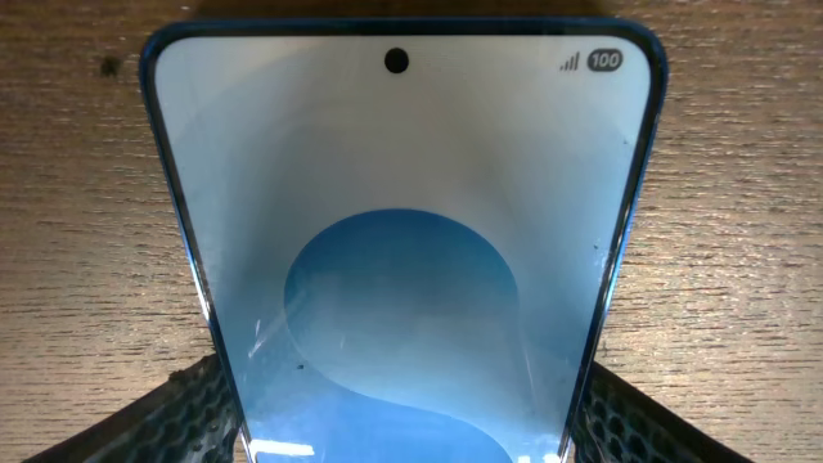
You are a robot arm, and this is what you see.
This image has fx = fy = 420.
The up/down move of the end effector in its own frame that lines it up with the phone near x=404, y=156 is 2 inches up.
